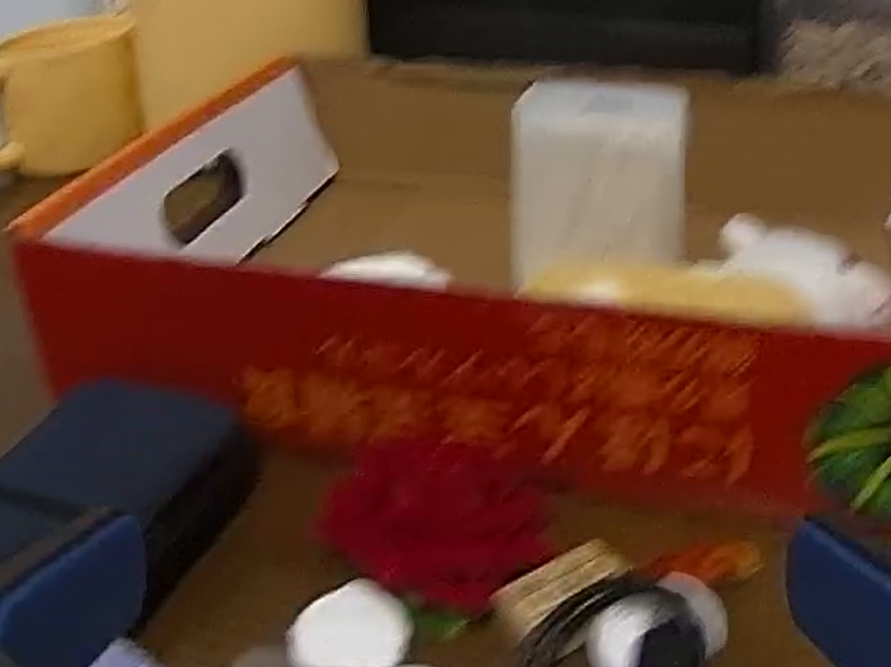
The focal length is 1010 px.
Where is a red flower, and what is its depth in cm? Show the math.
Location: (442, 517)
Edge pixels: (347, 467), (530, 570)
Size in the image = sqrt((530 - 347)^2 + (570 - 467)^2) = 210 px
Actual size: about 5.7 cm
Distance from the camera = focal length * actual size / size in the image = 1010 * 5.7 / 210 = 27.4 cm
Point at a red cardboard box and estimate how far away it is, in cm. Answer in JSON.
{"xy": [536, 372], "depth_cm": 27.4}
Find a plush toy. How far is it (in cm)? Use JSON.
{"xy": [741, 286], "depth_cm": 29.1}
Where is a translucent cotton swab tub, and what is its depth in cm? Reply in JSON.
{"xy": [596, 163], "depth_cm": 37.3}
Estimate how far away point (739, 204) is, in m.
0.468
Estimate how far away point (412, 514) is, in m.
0.250
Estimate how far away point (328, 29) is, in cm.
54.3
